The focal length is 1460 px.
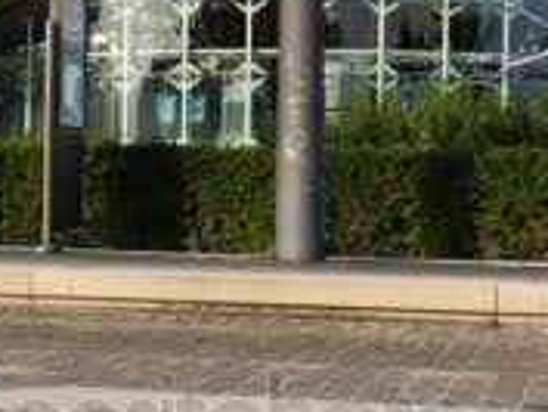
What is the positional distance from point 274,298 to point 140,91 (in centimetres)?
1926

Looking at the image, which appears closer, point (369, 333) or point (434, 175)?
point (369, 333)

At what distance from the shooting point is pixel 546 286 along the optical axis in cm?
1132

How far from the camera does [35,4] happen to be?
113 feet

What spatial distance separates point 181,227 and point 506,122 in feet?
13.6

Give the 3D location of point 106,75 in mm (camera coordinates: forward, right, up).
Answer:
(30933, -3555, 2761)

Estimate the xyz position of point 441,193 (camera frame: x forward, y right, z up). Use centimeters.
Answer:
(1638, 185, 14)

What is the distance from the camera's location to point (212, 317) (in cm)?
1192

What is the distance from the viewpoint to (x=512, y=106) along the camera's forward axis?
18.2 metres

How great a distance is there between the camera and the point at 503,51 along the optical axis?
99.3 feet

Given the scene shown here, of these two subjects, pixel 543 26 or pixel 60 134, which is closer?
pixel 60 134

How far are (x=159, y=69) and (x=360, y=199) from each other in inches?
571

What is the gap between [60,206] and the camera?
15.6m

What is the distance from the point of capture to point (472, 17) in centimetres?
3019

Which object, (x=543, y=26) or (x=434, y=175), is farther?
(x=543, y=26)

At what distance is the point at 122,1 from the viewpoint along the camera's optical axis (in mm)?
30940

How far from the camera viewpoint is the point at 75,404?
667cm

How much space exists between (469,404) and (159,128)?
2345cm

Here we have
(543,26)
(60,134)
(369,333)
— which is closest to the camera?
(369,333)

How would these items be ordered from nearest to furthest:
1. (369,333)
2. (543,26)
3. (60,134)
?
(369,333)
(60,134)
(543,26)

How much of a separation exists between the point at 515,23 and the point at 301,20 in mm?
17477

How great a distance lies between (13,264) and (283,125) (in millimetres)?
2863

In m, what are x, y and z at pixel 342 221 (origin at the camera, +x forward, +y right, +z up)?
(16.64, 0.77, -0.18)
